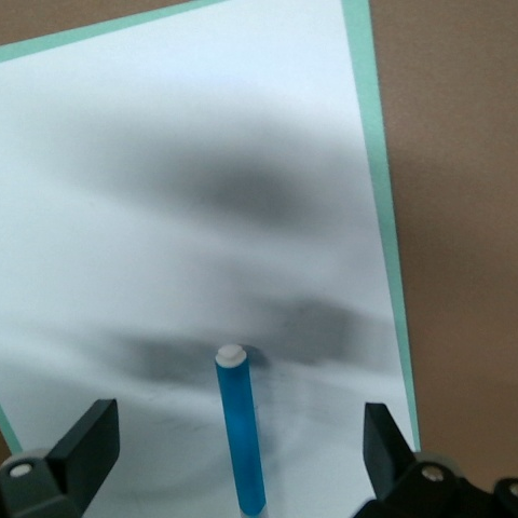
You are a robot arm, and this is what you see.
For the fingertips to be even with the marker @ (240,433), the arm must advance 1.7 inches.
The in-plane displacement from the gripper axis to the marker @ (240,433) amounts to 0.2 inches to the left and 1.3 inches down.
